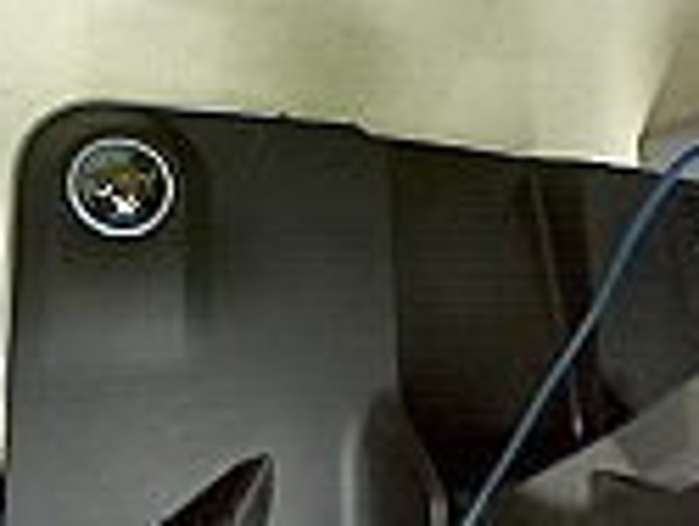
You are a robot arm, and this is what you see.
sensor-to-surface at [170, 204] distance (centimeters) = 28
sensor-to-surface at [343, 86] distance (centimeters) = 65
sensor-to-surface at [640, 344] distance (centimeters) = 44
